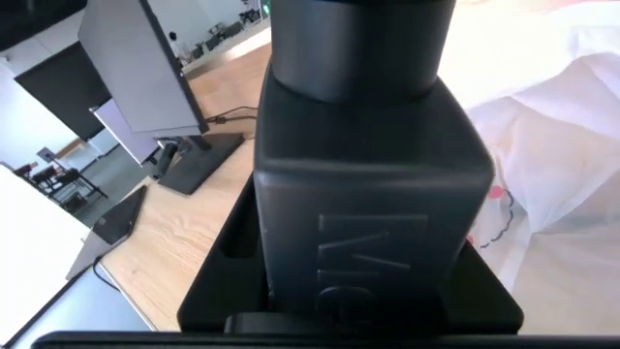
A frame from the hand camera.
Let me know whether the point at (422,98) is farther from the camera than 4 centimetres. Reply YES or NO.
YES
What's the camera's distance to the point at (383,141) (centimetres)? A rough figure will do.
about 5 centimetres
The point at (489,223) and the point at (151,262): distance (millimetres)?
about 463 millimetres
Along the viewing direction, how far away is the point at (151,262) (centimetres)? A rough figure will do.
about 48 centimetres
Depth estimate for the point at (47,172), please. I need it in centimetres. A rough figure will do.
about 393 centimetres
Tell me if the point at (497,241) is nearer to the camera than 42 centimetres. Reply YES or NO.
YES
